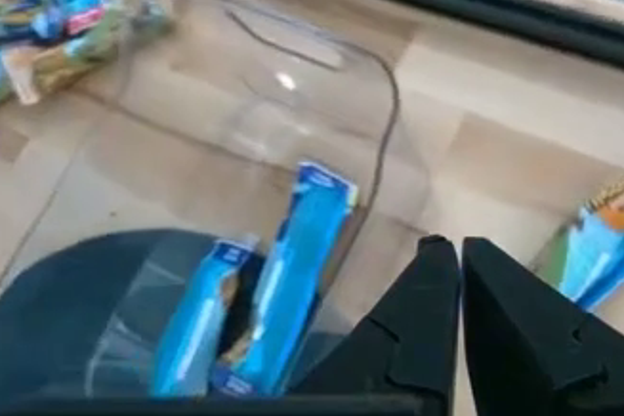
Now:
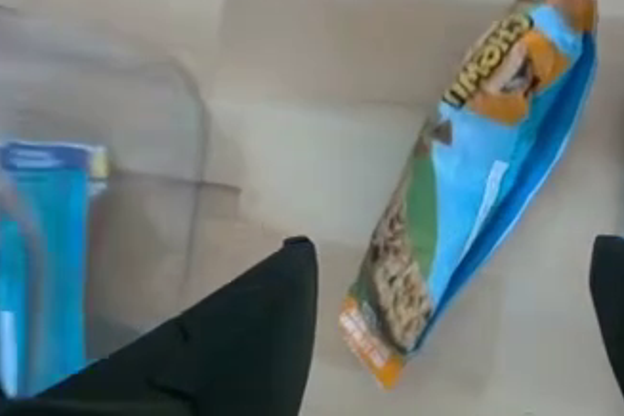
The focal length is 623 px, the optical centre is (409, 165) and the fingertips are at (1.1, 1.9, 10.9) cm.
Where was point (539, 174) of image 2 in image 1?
out of view
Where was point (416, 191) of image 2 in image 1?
[554, 254]
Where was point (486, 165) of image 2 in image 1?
[597, 253]
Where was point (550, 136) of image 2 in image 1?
out of view
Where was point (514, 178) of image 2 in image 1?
[613, 267]
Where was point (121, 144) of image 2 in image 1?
[370, 190]
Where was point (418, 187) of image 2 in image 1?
[556, 252]
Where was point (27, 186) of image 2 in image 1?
[312, 193]
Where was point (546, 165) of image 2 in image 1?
out of view
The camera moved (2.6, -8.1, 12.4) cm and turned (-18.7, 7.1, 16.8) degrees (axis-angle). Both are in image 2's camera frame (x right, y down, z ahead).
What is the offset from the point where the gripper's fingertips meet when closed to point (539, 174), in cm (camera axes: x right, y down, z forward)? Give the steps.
Match in image 1: out of view, so can't triangulate
Depth ≈ 19.0 cm
Right of the camera = (x - centre x) · depth / focal length = (539 - 409) · 19.0 / 623 = 4.0 cm
Down from the camera = (y - centre y) · depth / focal length = (174 - 165) · 19.0 / 623 = 0.3 cm
From the fingertips = (right, down, depth) - fingertips = (4.0, 0.3, 19.0) - (1.1, 1.9, 10.9) = (2.9, -1.6, 8.1) cm
Would the fingertips close on that exact spot? no
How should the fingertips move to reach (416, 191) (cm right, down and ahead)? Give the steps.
Match in image 1: (554, 254)
Lens distortion: small
With the camera's turn undone = (554, 254) rotated by (18.7, -7.1, -16.8) degrees = (466, 17)
Disparity in y = 17 - 191 = -174 px
Pixels from centre = 17 - 165 = -148 px
Depth = (focal length · move down - pixels from centre · move ahead) / disparity = (623 · (-8.1) - (-148) · 12.4) / (-174) = (-5046.3 - (-1835.2)) / (-174) = -3211.1 / (-174) = 18.5 cm
Right of the camera = (x - centre x) · depth / focal length = (416 - 409) · 18.5 / 623 = 0.2 cm
Down from the camera = (y - centre y) · depth / focal length = (191 - 165) · 18.5 / 623 = 0.8 cm
From the fingertips = (right, down, depth) - fingertips = (0.2, 0.8, 18.5) - (1.1, 1.9, 10.9) = (-0.9, -1.1, 7.6) cm
Would the fingertips close on that exact spot? no
